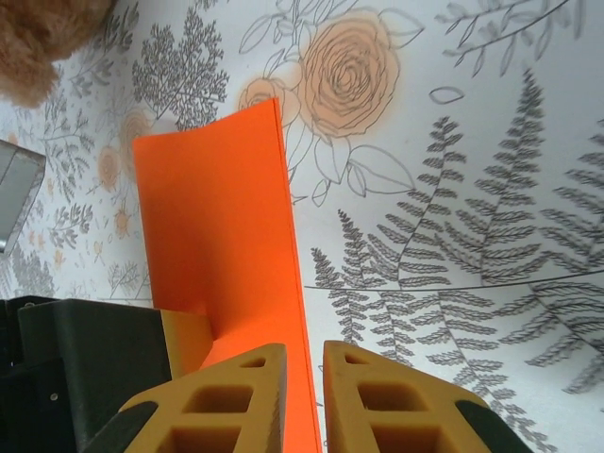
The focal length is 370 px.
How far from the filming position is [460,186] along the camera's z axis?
10.5 centimetres

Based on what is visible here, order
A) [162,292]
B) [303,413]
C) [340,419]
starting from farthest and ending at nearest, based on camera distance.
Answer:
[162,292] > [303,413] > [340,419]

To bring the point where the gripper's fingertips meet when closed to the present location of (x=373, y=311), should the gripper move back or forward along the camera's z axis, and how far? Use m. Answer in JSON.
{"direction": "forward", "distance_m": 0.034}

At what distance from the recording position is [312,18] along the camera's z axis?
0.130m

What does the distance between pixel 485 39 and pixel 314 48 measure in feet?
0.188

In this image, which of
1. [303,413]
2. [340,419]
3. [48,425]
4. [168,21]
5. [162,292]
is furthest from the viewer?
[162,292]

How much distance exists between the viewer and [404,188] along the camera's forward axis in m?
0.116

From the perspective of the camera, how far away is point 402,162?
0.378 feet

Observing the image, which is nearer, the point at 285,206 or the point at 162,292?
the point at 285,206

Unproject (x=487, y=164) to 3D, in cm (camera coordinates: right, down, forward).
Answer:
(5.0, -1.7, 10.0)

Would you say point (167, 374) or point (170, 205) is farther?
point (170, 205)

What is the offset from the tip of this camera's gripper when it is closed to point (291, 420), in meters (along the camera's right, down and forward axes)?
(-0.006, 0.050, 0.066)

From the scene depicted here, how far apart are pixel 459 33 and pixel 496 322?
0.263ft

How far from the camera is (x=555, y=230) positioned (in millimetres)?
92

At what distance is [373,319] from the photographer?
0.128 m

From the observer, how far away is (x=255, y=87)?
0.152m

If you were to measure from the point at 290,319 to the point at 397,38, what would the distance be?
0.109 m

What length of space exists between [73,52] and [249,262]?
167 millimetres

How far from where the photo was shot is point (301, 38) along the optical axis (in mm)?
134

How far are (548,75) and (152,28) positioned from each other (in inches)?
7.38

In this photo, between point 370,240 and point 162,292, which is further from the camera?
point 162,292

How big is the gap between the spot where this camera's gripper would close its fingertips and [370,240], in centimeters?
4.9

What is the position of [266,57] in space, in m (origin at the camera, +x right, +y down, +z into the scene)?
(-0.014, -0.066, 0.146)

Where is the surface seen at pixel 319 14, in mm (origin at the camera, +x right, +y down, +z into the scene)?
(6, -73, 128)

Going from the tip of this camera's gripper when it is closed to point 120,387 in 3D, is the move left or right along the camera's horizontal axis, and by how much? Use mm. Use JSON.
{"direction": "left", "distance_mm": 64}

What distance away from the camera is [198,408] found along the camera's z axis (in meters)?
0.070
